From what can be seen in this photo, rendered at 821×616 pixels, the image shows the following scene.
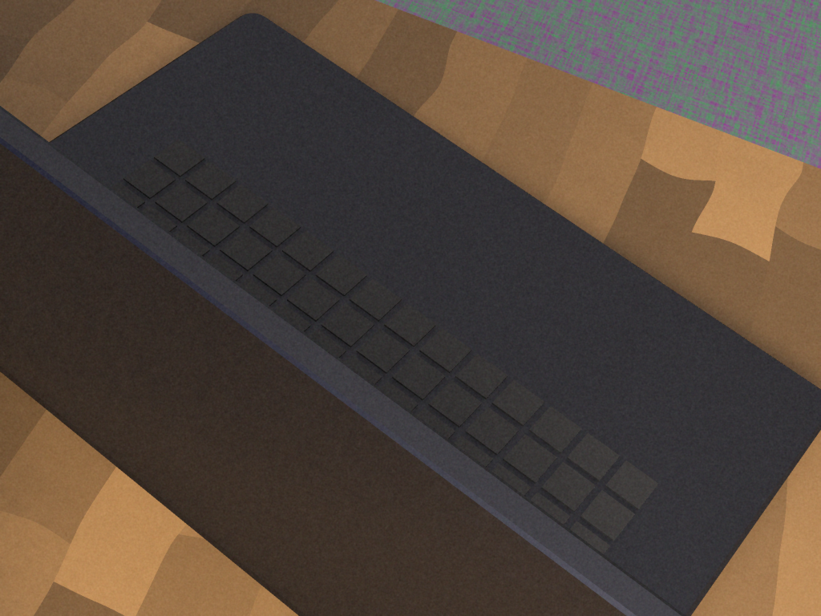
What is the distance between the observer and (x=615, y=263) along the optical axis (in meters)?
0.627

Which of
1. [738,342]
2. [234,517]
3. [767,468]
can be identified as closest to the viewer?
[234,517]

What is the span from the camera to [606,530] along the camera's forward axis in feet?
1.765

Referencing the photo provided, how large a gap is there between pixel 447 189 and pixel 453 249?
3.6 centimetres

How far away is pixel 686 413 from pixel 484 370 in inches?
3.46

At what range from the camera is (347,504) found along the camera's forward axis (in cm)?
36.6

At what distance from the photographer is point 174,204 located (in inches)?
23.69

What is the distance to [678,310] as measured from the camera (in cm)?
61.6

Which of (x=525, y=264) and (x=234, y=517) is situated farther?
(x=525, y=264)

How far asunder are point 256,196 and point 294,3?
0.496 ft

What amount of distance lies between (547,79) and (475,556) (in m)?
0.431

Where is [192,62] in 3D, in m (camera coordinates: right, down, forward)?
(-0.105, -0.117, 0.659)

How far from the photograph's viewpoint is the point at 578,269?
2.036 ft

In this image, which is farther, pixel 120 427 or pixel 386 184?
pixel 386 184

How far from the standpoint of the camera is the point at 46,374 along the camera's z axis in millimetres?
498

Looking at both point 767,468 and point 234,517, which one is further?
point 767,468

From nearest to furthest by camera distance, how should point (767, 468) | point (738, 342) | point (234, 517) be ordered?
point (234, 517) < point (767, 468) < point (738, 342)

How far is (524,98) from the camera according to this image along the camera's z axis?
703 millimetres

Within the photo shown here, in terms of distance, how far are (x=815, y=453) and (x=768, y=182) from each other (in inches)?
6.36

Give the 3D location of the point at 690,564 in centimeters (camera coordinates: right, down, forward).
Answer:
(10.9, 10.0, 53.6)

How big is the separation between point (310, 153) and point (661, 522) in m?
0.232

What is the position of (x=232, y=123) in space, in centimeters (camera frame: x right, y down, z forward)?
(-8.3, -8.6, 63.9)

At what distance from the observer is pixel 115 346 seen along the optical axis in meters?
0.406
